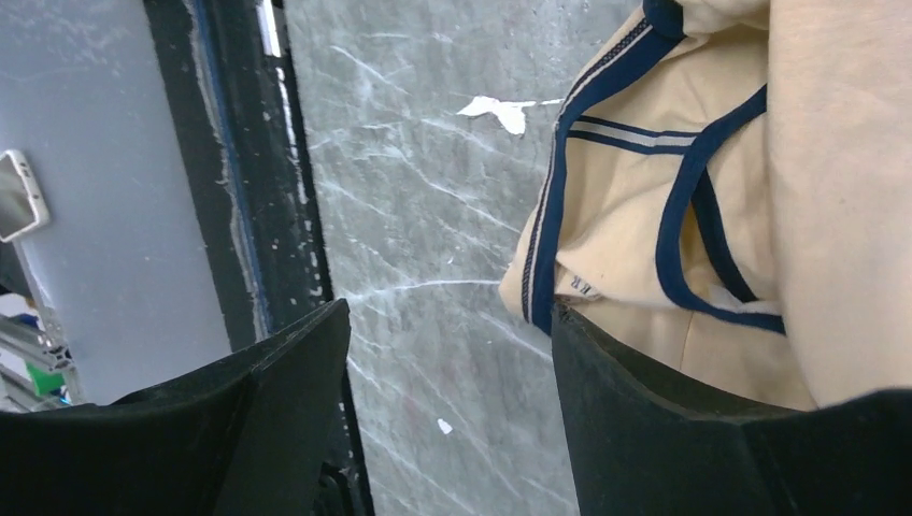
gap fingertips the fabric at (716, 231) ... 9.1 cm.
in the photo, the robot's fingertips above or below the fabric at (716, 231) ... Below.
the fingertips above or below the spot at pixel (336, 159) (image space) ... Below.
